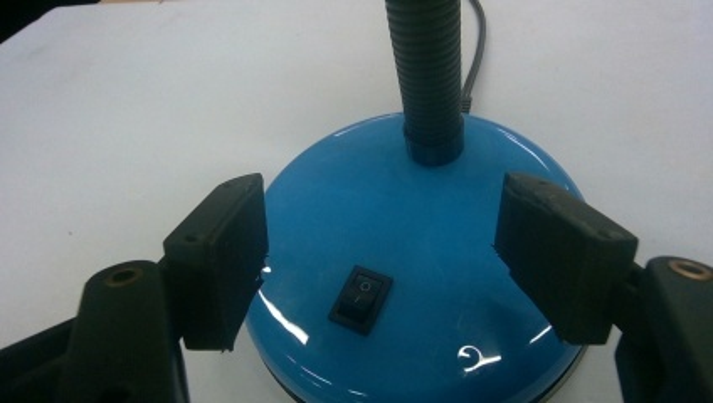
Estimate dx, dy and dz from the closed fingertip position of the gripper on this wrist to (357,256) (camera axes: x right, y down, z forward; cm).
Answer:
(-0.8, 1.4, 2.3)

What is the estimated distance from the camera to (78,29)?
424 millimetres

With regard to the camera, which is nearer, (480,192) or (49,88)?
(480,192)

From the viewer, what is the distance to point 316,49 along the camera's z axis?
0.919 ft

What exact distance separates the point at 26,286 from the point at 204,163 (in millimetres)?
112

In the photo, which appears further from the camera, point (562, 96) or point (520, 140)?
point (562, 96)

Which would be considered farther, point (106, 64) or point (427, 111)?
point (106, 64)

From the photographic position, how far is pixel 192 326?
2.85 inches

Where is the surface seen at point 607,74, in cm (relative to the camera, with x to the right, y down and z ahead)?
(13.8, -6.9, 19.9)

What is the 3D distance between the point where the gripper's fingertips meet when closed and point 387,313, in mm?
32

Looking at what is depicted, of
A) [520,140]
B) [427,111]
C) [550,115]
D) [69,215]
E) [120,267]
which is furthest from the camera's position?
[69,215]

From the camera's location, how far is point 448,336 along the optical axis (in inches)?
4.45

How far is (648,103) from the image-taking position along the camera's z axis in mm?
182

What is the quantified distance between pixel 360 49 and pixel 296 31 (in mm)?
74

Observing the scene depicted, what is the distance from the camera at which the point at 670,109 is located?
0.176 meters

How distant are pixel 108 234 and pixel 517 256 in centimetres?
21.3

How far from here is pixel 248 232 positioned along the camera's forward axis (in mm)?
87

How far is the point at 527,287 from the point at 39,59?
522 millimetres

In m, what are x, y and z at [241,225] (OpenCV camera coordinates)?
(-0.026, 0.006, 0.084)

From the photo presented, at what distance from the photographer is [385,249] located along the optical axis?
135 millimetres

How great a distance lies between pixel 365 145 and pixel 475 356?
9.9 cm

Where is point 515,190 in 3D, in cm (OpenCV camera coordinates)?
(4.1, -0.3, 9.3)

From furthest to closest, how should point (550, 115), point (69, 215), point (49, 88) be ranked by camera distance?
point (49, 88)
point (69, 215)
point (550, 115)

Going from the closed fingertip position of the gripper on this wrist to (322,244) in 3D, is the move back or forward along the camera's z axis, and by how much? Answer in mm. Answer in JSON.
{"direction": "forward", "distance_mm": 29}

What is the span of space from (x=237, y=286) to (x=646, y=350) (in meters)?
0.079

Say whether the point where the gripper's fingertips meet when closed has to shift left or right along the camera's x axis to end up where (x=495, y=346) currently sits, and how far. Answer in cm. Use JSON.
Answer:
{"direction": "right", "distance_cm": 3.3}

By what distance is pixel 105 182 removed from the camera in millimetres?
235
